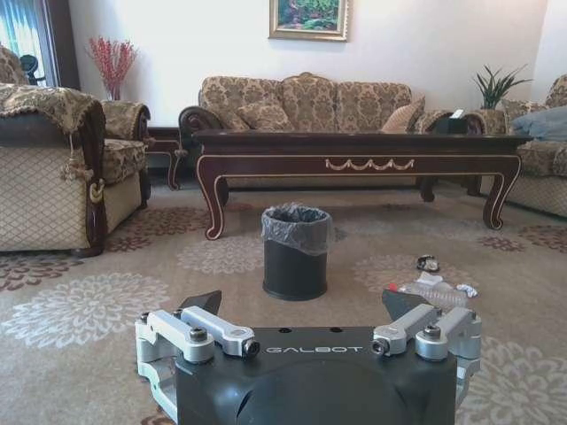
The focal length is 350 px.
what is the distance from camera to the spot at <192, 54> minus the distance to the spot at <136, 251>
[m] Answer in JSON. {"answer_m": 1.81}
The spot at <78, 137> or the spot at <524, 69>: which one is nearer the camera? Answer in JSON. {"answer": "spot at <78, 137>"}
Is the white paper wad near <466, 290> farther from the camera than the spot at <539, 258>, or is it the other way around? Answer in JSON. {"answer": "spot at <539, 258>"}
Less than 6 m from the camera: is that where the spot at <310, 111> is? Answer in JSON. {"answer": true}
